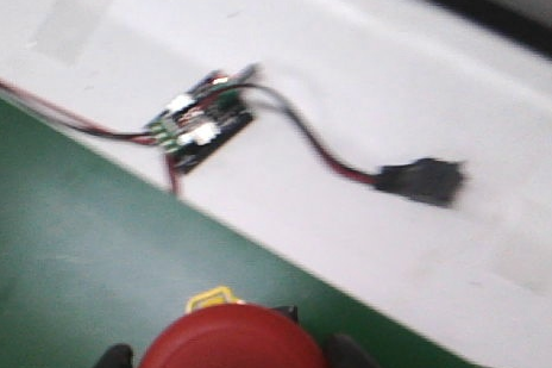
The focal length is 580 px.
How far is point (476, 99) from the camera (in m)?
0.299
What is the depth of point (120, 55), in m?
0.323
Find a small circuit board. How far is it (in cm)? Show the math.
Location: (196, 122)
Endpoints: (190, 88), (230, 137)
Span in pixels = sqrt((230 - 190)^2 + (137 - 88)^2) = 63 px
Real span ≈ 3.3 cm
Distance from the camera = focal length * real span / span in pixels = 580 * 3.3 / 63 = 30.4 cm
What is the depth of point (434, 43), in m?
0.306
